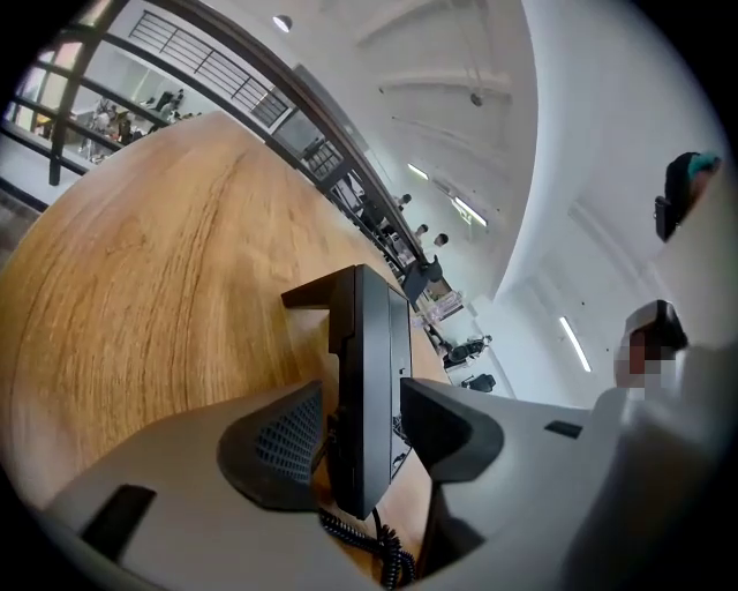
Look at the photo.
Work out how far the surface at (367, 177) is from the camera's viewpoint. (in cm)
Approx. 73.3 cm
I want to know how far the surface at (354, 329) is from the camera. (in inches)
Approx. 4.3 in
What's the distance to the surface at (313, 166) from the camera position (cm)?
Approx. 427.9 cm
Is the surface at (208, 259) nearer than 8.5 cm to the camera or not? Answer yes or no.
No
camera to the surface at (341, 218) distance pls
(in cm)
Approx. 65.4 cm
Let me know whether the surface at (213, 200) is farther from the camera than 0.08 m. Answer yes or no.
Yes
